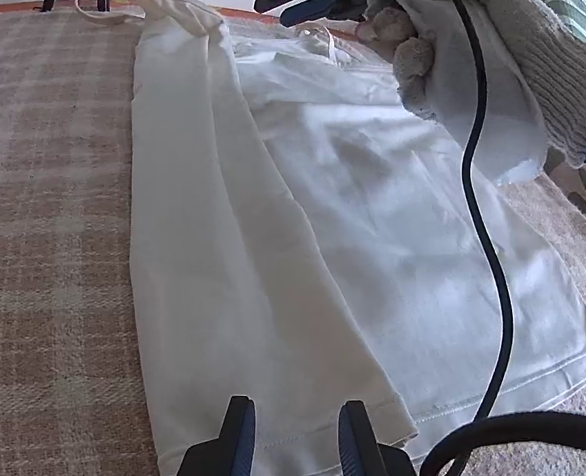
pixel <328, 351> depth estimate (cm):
15.3
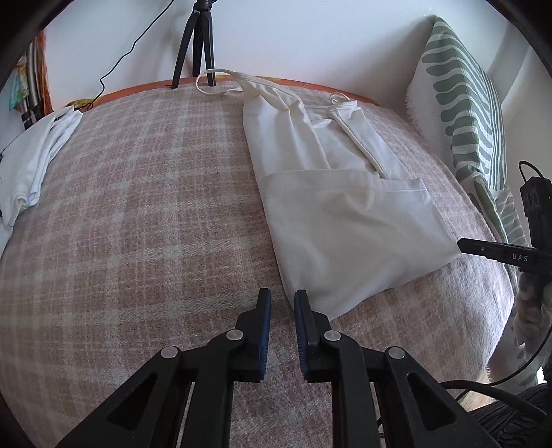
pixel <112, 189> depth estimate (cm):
14.5
